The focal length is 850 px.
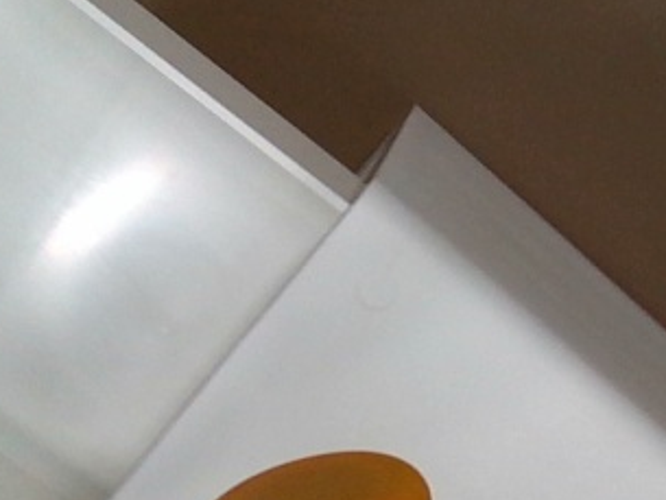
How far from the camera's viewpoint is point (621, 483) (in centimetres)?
34.6

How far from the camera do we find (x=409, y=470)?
14.4 cm

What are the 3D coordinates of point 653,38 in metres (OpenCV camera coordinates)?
(0.215, -0.142, 0.561)

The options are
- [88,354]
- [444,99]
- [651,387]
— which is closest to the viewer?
[651,387]

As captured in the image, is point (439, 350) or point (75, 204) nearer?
point (439, 350)

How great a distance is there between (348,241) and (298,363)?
0.192 feet

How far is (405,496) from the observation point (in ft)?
0.446

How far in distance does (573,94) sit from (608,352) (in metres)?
0.253

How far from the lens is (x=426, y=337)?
0.344 m

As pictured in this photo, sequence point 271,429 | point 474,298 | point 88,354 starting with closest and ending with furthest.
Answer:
point 474,298
point 271,429
point 88,354

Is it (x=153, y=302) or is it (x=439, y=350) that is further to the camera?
(x=153, y=302)

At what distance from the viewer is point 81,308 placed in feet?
1.502

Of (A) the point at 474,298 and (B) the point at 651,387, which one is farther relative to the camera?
(B) the point at 651,387

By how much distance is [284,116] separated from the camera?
617 mm

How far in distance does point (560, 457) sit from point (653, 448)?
0.040m

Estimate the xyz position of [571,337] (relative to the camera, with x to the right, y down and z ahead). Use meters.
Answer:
(0.101, 0.037, 0.350)

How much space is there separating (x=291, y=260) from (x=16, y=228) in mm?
144

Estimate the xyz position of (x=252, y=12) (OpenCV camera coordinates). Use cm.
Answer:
(-5.3, -16.0, 60.1)

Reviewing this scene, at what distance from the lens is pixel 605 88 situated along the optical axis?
1.886 feet

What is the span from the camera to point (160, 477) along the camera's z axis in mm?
387

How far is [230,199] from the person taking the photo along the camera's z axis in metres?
0.424

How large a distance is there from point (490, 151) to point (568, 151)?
0.055 meters

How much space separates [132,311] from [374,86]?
0.809 ft
